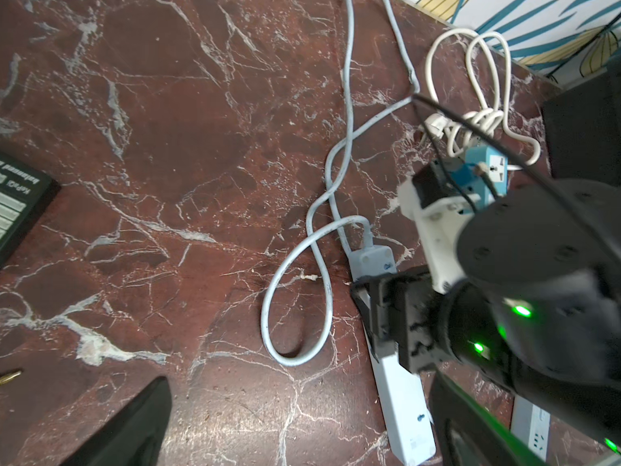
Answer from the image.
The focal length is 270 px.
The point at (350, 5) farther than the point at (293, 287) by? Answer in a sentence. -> Along the optical axis, the point at (350, 5) is offset behind the point at (293, 287) by 74 mm.
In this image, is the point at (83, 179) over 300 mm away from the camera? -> no
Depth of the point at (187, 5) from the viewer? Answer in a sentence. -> From where the picture was taken, the point at (187, 5) is about 276 mm away.
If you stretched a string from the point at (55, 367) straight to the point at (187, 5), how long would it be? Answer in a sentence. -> The direct distance between the point at (55, 367) and the point at (187, 5) works out to 333 mm.
